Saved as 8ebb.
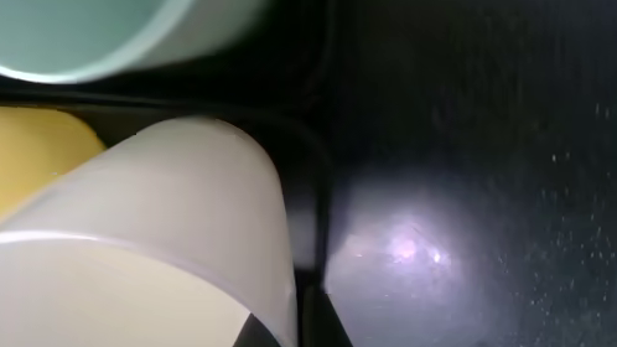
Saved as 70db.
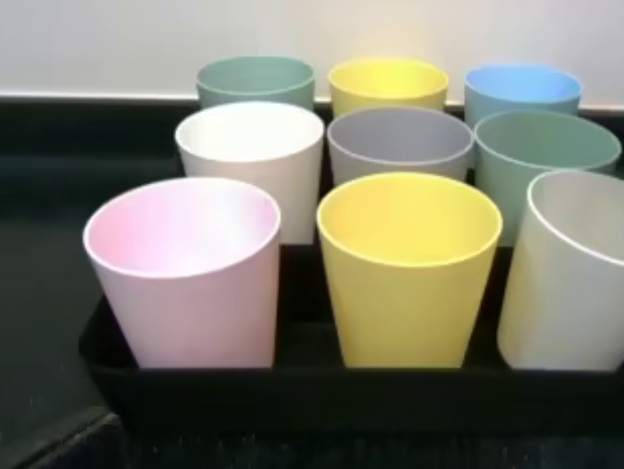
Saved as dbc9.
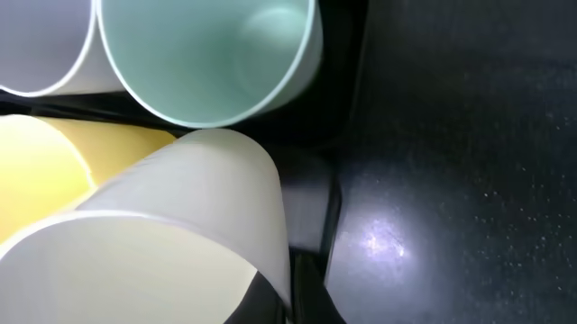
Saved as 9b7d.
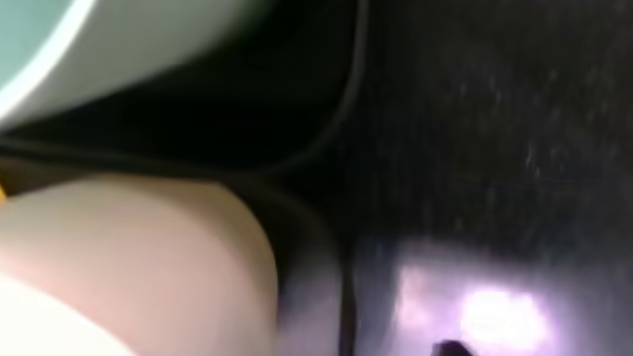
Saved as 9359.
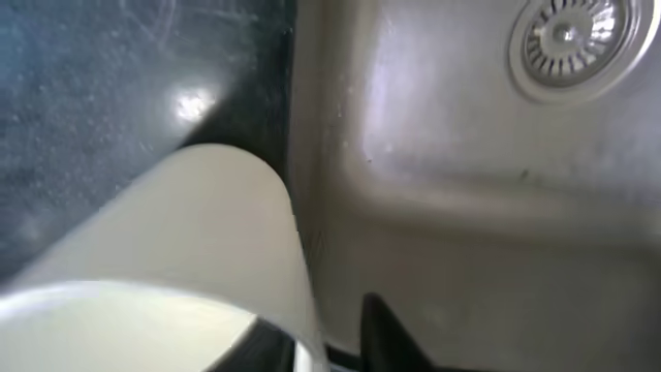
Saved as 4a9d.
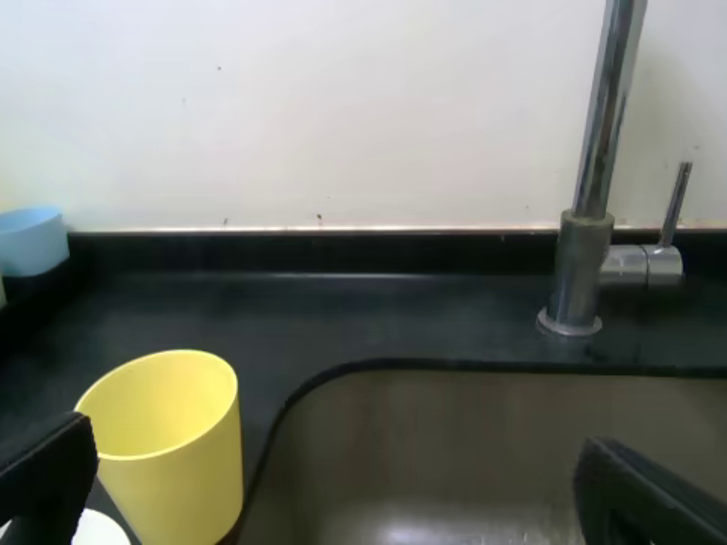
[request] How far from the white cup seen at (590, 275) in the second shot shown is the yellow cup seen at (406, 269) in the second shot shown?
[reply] It's about 72 mm.
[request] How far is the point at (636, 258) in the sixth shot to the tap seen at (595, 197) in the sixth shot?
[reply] It's about 61 mm.
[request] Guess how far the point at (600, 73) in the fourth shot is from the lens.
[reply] The camera is 124 mm from the point at (600, 73) in the fourth shot.
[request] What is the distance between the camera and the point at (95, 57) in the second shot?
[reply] 521 mm.
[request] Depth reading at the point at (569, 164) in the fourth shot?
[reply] 129 mm from the camera.
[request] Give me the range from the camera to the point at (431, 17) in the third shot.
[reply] Depth: 148 mm.
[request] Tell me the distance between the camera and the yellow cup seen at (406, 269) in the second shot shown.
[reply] It's roughly 243 mm from the lens.
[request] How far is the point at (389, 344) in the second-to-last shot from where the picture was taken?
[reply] Somewhere near 68 mm.
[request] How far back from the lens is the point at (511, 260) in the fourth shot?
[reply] Roughly 137 mm.
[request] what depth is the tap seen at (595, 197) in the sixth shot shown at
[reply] Estimated at 365 mm.
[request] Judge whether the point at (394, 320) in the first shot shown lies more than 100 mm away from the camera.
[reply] Yes
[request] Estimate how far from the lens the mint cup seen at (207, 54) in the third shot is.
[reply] Somewhere near 148 mm.
